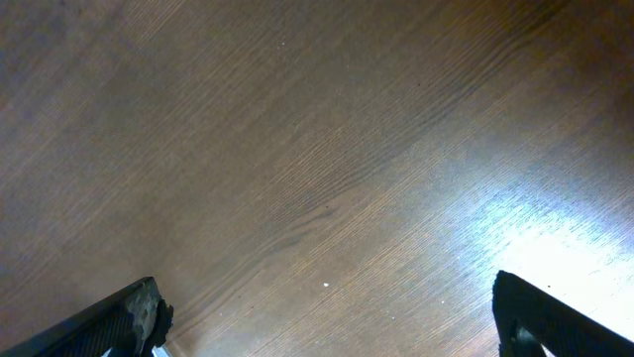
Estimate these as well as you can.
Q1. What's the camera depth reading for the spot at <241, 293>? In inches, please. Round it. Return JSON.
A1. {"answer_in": 15}

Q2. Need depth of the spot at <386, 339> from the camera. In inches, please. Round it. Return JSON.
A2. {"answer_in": 15}

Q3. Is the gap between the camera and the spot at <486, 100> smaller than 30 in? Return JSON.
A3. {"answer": true}

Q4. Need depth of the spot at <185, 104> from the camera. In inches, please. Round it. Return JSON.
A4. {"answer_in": 14}

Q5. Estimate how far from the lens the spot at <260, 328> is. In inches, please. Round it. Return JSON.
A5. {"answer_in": 15}

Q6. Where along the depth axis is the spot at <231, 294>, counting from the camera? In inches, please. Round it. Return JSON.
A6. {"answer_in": 15}

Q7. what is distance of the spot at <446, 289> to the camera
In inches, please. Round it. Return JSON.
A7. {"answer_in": 14}

